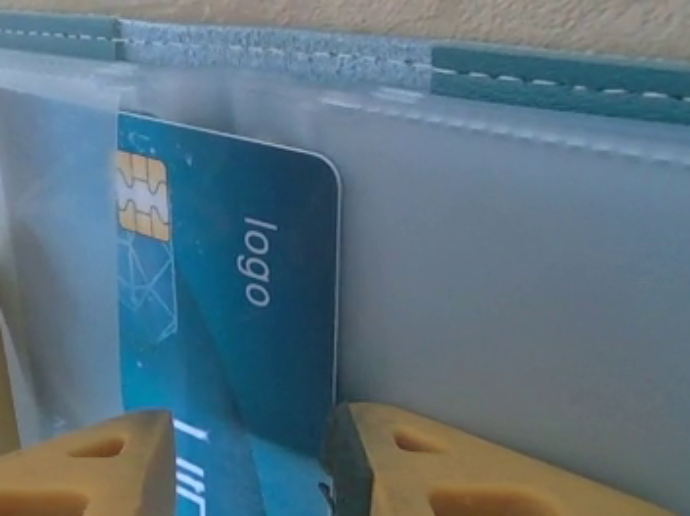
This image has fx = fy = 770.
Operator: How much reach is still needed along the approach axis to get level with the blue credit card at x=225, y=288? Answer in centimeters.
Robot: 1.2 cm
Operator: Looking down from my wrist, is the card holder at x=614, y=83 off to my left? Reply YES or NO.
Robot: NO
